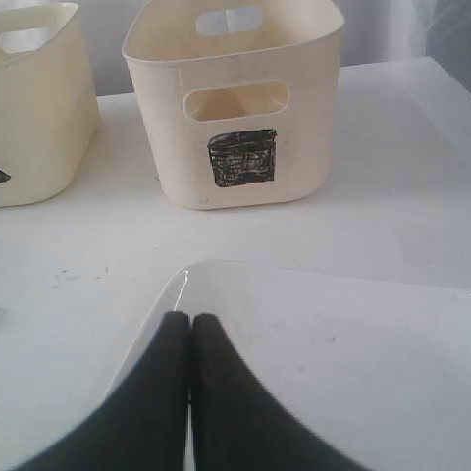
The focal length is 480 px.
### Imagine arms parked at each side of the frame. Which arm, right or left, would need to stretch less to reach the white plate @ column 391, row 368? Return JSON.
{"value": "right"}

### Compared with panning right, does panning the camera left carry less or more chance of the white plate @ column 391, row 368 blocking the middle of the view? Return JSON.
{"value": "less"}

